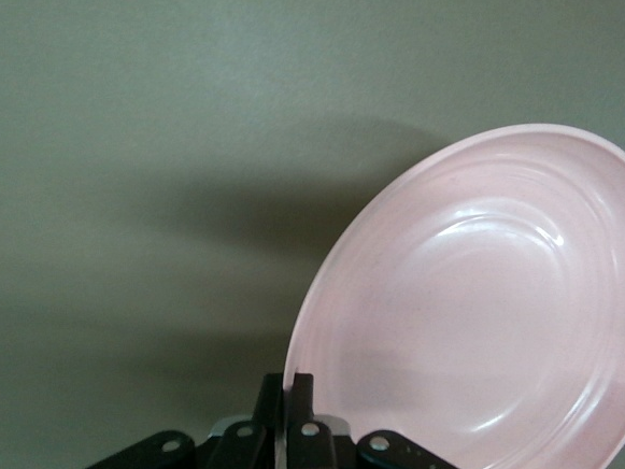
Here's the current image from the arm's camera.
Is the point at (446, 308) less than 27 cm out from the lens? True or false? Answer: true
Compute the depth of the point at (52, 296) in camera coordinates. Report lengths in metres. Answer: 0.214 m
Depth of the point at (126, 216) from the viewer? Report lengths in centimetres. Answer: 20.8 cm
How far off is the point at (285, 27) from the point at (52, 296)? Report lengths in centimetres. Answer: 17.8 cm
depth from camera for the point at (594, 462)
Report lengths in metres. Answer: 0.192 m
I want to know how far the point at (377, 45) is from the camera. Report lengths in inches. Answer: 7.8 in
